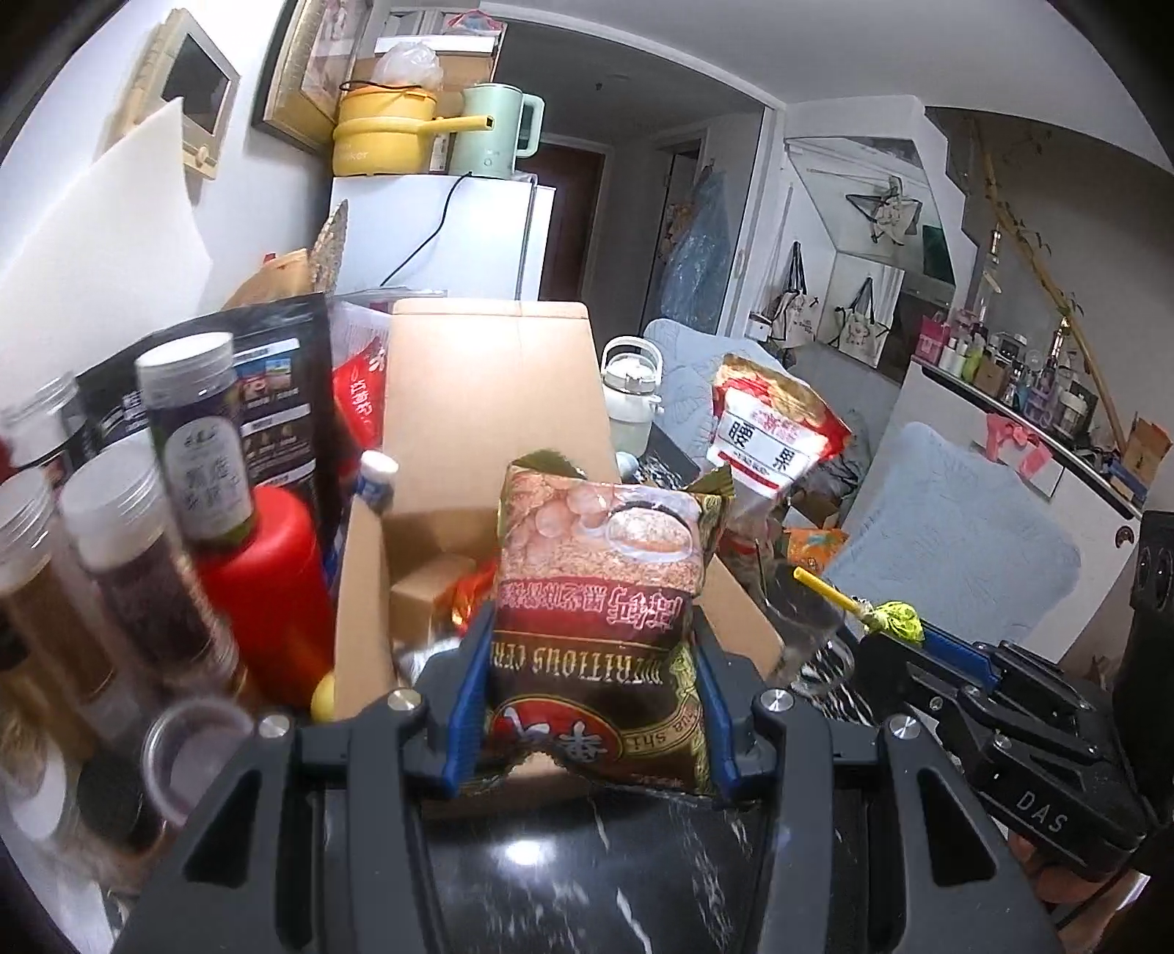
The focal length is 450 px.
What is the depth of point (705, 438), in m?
0.836
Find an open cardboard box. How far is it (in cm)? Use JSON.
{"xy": [367, 558], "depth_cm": 30.2}
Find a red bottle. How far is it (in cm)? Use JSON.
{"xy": [272, 588], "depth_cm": 22.0}
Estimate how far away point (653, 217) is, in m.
2.824
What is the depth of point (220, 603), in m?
0.195
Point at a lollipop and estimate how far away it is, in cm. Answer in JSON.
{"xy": [892, 621], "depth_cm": 13.6}
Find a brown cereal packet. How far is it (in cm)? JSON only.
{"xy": [599, 588], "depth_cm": 8.8}
